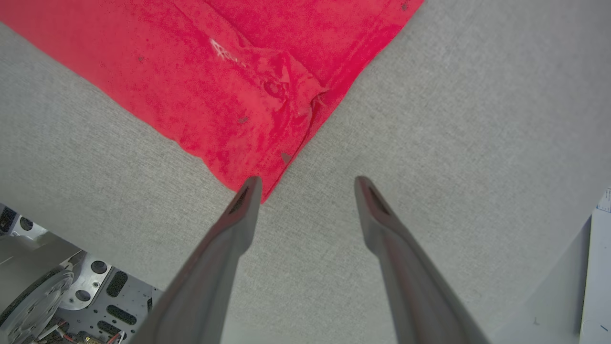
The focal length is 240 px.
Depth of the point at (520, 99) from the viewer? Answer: 0.183 m.
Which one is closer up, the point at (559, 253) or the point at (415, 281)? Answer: The point at (415, 281).
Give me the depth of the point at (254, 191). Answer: 0.098 m.
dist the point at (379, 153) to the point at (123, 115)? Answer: 0.186 m.
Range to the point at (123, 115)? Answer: 0.159 m.
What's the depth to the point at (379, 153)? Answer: 0.178 m.
